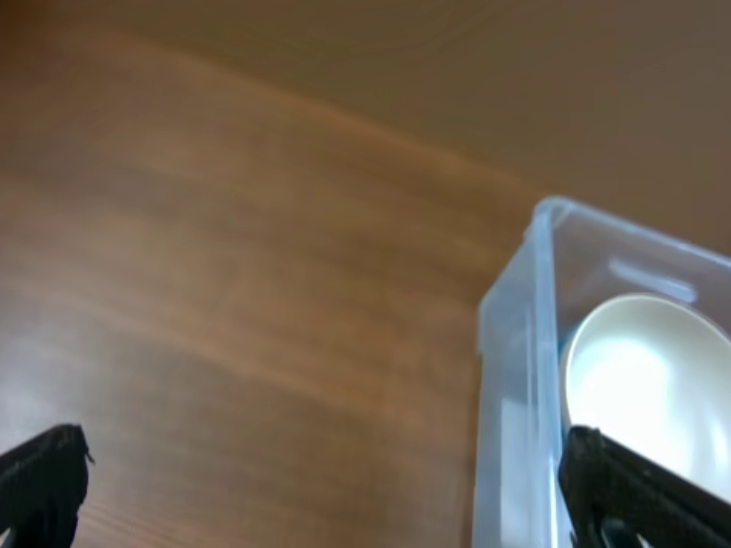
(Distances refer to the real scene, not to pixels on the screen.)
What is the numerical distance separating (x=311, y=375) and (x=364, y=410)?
54mm

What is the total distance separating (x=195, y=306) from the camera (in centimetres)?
42.7

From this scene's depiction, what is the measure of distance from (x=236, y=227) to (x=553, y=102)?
39.1 centimetres

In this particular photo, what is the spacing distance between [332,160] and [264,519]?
390 millimetres

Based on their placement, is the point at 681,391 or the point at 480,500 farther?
the point at 681,391

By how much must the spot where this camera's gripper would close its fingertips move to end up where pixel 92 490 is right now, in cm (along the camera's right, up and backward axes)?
(-18.1, -11.6, -23.1)

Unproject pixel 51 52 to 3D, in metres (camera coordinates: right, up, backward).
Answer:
(-0.368, 0.260, -0.548)

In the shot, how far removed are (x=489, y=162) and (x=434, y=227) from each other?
157mm

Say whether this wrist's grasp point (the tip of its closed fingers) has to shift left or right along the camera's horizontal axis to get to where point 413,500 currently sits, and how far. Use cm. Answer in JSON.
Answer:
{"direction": "right", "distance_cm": 4.5}

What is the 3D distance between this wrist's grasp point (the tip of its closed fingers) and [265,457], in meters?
0.307

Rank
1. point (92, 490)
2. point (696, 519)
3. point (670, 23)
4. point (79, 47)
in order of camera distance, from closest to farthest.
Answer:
1. point (696, 519)
2. point (92, 490)
3. point (670, 23)
4. point (79, 47)

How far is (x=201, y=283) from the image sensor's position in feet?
1.447

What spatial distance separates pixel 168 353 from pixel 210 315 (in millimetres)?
50

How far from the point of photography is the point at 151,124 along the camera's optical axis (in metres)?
0.533

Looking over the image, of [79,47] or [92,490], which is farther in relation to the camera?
[79,47]

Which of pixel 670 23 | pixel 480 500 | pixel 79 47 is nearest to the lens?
pixel 480 500

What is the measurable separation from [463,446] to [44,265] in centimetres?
39.3

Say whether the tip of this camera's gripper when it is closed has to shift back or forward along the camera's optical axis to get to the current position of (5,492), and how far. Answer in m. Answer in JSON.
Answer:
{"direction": "back", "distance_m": 0.027}

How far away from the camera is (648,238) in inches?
17.41

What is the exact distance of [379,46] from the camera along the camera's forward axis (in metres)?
0.573

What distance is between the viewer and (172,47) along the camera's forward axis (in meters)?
0.615

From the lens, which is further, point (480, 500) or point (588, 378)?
point (588, 378)

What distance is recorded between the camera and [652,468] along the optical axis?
0.254 ft

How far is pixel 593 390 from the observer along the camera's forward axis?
0.461 metres

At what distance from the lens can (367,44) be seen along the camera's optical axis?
1.883ft

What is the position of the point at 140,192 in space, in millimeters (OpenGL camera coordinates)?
(-224, 81, -476)

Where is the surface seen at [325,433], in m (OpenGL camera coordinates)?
(-0.033, -0.129, -0.399)
